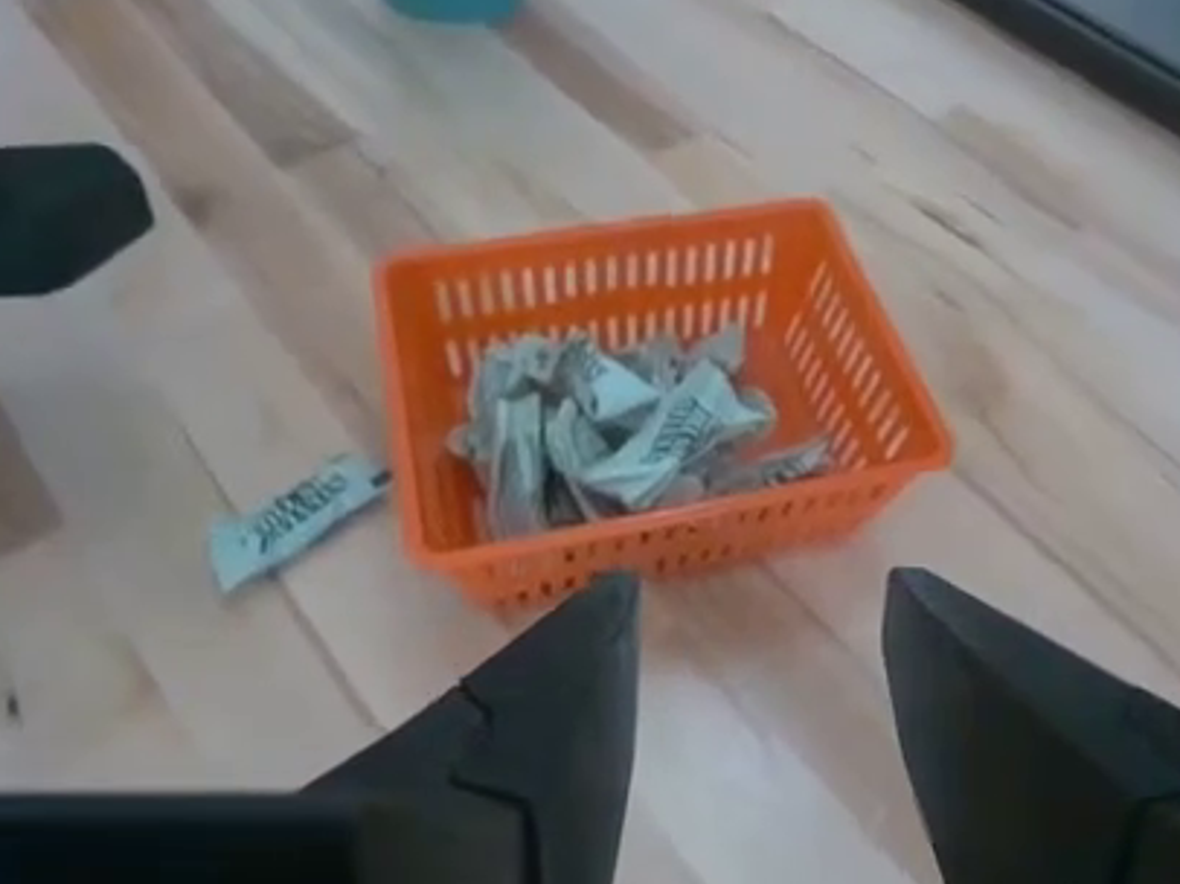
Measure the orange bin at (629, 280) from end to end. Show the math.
Real span ≈ 15.2 cm
Opposite edges: (393, 438), (908, 363)
Apparent span = √((908 - 393)² + (438 - 363)²) = 520 px
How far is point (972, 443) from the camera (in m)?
0.343
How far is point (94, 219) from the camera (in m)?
0.252
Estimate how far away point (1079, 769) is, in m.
0.066
